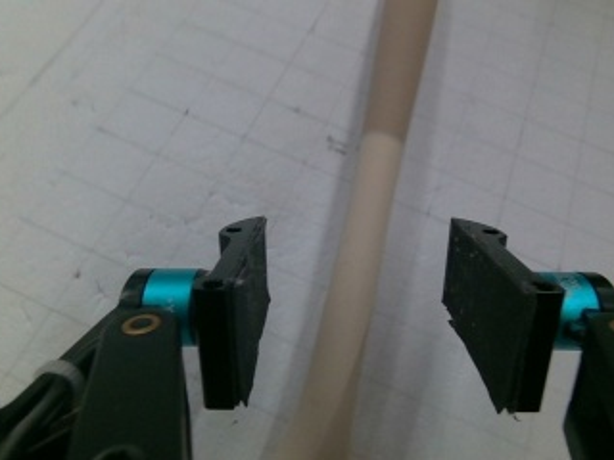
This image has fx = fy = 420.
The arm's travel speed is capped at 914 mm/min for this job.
Operator: distance camera the spot at [371, 250]
Measure in cm.
Robot: 13.8 centimetres
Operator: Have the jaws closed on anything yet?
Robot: No, the jaws are open with a gap between them.
Operator: What's the z-distance of the spot at [482, 37] from the camera? Measure in cm.
Robot: 17.9 centimetres
Operator: Depth to the spot at [375, 202], please. Measure in cm.
Robot: 14.5 centimetres
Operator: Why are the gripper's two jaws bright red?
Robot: They're black, not red.
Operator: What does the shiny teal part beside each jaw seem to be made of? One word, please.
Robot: Metal
Operator: Please report the distance between the lens and the spot at [286, 69]. Measure in cm.
Robot: 16.4 centimetres
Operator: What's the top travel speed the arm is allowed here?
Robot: The arm's travel speed is capped at 914 mm/min.
